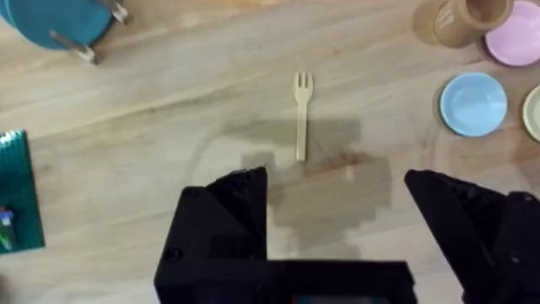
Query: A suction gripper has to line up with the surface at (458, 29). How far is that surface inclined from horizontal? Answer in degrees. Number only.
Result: 89
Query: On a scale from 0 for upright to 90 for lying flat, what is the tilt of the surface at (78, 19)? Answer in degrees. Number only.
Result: 11
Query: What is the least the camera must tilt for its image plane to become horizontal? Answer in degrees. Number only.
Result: 2
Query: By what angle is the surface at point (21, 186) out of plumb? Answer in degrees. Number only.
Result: 89
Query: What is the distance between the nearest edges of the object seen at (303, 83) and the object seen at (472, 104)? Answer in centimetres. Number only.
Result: 15.8
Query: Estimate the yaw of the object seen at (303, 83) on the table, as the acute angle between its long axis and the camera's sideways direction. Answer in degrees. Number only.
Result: 90
